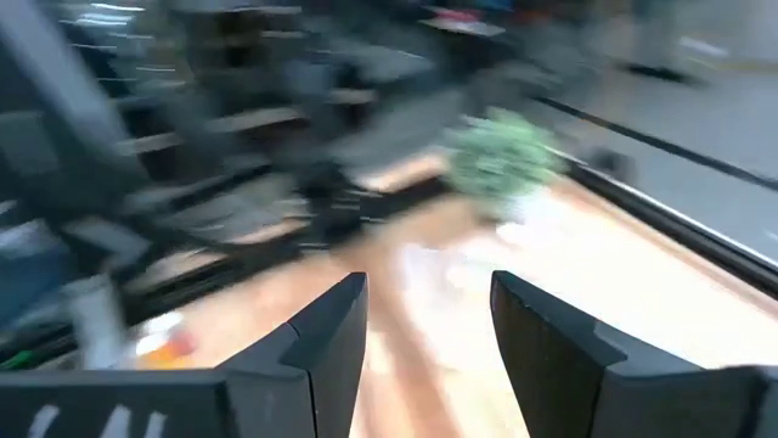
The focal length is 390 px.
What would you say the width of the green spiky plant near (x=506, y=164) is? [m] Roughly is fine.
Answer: 0.14 m
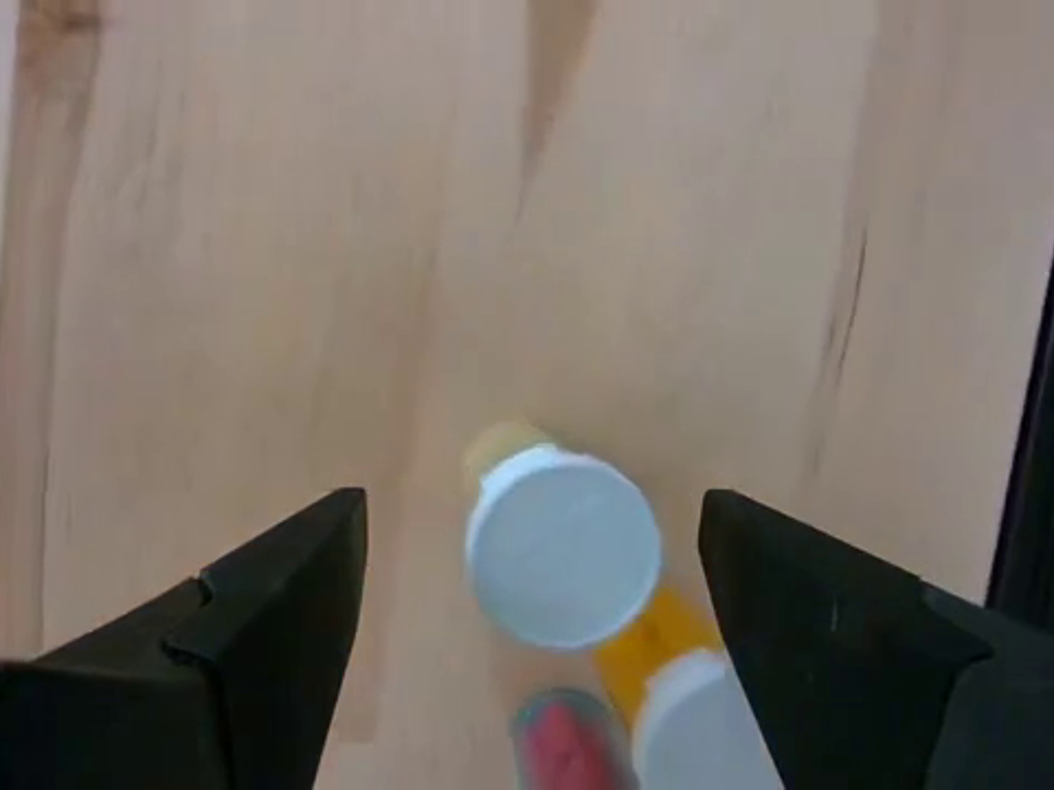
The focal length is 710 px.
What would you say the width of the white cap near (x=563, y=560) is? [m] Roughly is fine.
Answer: 0.03 m
